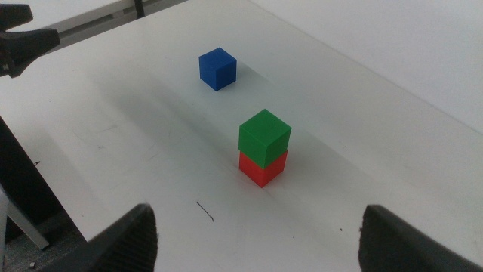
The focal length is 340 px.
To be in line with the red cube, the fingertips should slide 2.0 cm right.
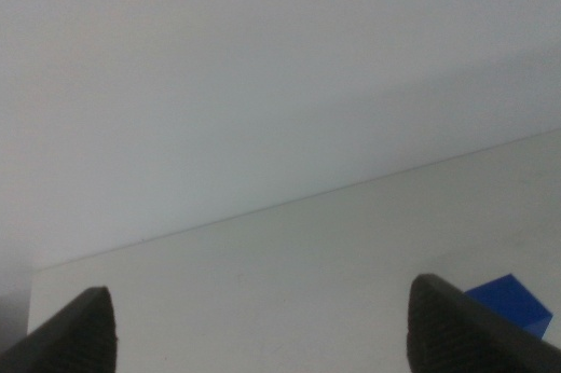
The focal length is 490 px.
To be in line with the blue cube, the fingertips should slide 22.8 cm right.
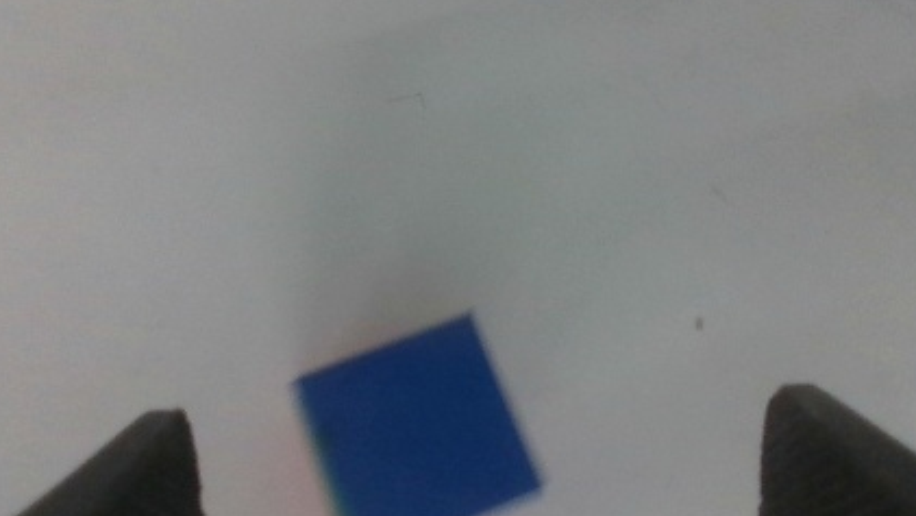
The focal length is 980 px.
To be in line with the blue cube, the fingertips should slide 1.6 cm left.
